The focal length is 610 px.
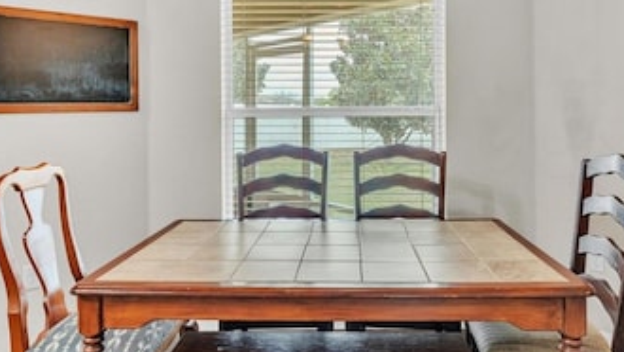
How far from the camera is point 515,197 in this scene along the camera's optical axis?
11.9 ft

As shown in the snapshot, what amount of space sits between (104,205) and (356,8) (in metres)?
1.80

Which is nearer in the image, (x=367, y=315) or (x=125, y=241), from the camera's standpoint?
(x=367, y=315)

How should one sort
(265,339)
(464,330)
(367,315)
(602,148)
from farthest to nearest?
(602,148) > (464,330) > (265,339) > (367,315)

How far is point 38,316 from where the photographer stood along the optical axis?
3261 millimetres

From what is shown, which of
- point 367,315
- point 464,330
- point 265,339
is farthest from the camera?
point 464,330

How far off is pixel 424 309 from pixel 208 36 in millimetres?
2310

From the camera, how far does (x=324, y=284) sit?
1.80m

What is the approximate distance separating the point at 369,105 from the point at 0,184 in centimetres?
213

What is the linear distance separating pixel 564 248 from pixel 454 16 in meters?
1.50

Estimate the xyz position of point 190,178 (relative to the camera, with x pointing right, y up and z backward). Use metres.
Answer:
(-0.71, -0.01, -3.63)

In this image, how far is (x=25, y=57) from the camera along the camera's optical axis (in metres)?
2.93

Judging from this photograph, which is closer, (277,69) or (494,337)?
(494,337)

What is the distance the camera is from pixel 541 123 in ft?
11.6

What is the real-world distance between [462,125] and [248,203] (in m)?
1.36

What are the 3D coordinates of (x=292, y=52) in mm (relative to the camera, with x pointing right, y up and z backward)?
(-117, 744, -3587)

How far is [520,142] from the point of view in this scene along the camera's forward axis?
11.7ft

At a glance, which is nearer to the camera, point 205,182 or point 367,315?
point 367,315

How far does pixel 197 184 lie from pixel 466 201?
1597 mm

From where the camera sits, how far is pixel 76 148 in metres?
3.20

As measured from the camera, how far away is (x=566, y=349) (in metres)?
1.79

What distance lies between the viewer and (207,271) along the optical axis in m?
1.95

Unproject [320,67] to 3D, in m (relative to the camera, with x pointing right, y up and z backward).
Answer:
(0.05, 0.65, -3.59)
